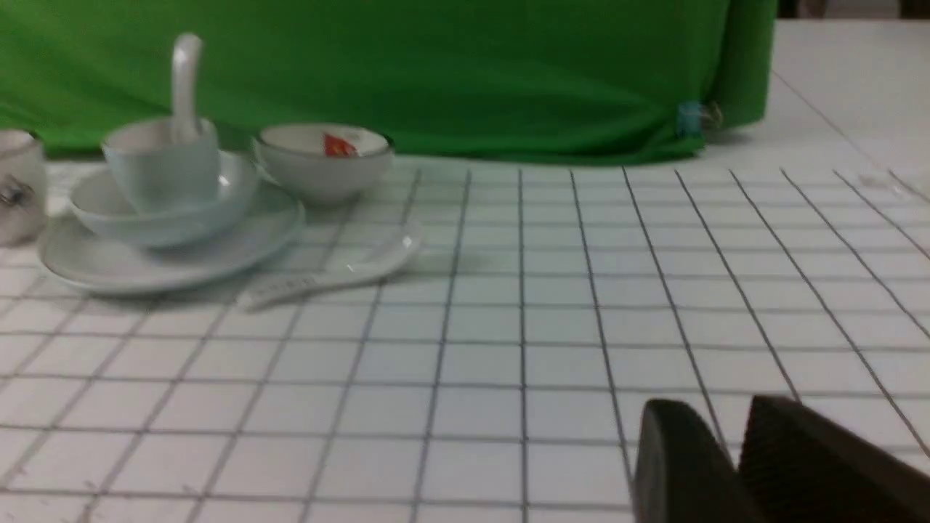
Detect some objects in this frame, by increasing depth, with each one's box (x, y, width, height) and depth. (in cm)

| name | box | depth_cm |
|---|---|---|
| white cup | [102, 117, 118, 97] | 43.5 |
| white spoon | [238, 224, 186, 86] | 44.1 |
| white plate | [38, 184, 266, 111] | 45.7 |
| white spoon | [171, 33, 32, 111] | 45.9 |
| white bowl | [69, 153, 191, 95] | 46.5 |
| white cup | [0, 129, 47, 116] | 48.3 |
| white bowl | [253, 123, 141, 81] | 49.0 |
| green cloth | [0, 0, 776, 163] | 63.4 |

